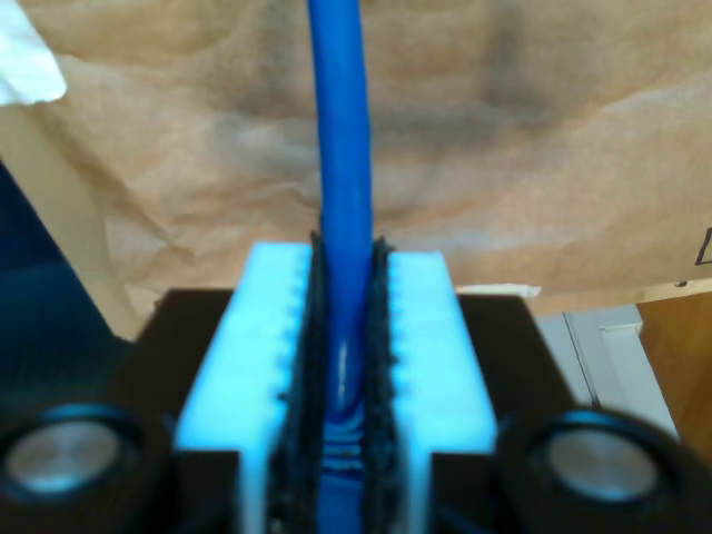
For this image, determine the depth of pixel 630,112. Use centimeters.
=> Looks like 38.2 cm.
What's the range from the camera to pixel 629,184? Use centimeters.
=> The depth is 41.0 cm.
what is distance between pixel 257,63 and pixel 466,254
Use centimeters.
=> Approximately 17.6 cm.
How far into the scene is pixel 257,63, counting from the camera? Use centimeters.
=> 35.7 cm.
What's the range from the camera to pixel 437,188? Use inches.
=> About 16.1 in from the camera.
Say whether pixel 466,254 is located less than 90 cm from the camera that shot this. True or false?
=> True.
